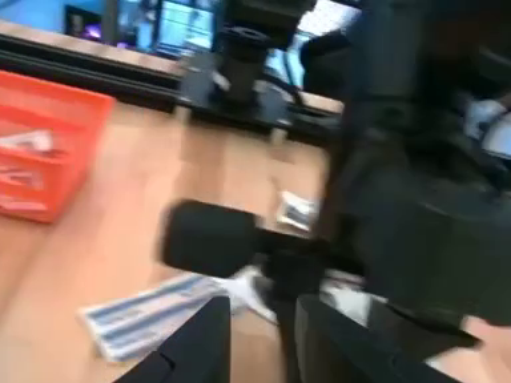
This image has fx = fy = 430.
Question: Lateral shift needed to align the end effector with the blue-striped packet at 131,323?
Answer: 6.4cm to the left

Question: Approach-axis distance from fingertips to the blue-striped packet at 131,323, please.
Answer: approx. 11.3cm

